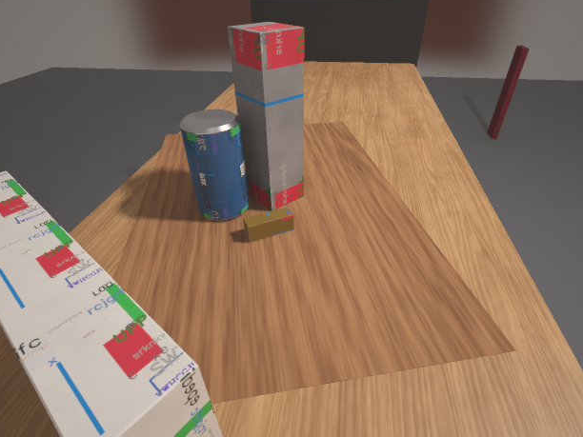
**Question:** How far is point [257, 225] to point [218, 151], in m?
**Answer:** 0.09

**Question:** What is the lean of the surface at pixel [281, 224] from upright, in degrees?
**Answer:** 1

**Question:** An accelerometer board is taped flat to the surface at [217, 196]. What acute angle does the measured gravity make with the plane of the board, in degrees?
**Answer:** 0

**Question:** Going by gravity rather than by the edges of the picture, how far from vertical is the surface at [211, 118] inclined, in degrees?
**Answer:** 90

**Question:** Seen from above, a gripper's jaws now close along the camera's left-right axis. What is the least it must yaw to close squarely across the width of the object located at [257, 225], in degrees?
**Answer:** 68

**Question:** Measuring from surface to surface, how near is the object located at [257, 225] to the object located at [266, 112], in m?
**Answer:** 0.03

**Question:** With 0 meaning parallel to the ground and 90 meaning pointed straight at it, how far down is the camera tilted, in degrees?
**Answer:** 38

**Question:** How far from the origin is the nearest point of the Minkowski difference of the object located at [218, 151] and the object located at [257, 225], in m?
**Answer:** 0.03

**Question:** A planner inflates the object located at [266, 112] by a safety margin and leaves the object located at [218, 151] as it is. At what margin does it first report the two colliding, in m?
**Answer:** 0.01

